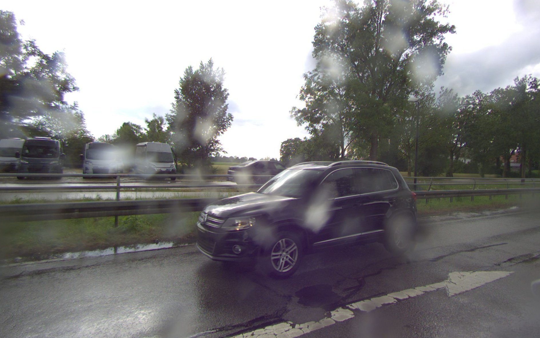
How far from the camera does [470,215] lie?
9.76 metres

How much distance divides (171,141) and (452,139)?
42.1 m

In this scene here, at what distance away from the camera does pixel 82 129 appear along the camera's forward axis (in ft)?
171

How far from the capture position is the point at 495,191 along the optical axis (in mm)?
17647

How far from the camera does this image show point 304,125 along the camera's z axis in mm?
33063

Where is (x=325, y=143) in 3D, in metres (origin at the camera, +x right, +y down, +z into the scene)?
(6.13, -2.68, 31.12)

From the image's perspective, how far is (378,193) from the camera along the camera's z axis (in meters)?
4.93

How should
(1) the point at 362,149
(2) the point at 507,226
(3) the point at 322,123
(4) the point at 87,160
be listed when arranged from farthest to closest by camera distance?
(1) the point at 362,149 > (3) the point at 322,123 > (4) the point at 87,160 > (2) the point at 507,226

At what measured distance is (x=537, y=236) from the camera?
6667 mm

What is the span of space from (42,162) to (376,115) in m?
28.3

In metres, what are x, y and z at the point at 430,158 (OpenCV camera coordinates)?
(24.96, -1.60, 43.50)

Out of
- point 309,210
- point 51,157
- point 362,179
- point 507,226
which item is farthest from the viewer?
point 51,157

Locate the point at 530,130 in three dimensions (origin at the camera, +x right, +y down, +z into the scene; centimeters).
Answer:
(3007, -426, 3230)

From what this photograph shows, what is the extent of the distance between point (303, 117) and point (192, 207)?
2457cm

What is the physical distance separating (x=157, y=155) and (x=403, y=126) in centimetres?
3409

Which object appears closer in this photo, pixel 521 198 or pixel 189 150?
pixel 521 198

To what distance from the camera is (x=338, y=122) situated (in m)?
28.3

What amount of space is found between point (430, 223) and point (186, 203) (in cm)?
536

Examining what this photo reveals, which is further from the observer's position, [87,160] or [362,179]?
[87,160]

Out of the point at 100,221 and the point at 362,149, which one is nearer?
the point at 100,221

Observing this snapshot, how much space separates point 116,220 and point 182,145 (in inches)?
1108

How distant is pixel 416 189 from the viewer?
18.5ft

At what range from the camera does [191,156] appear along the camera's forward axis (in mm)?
35853
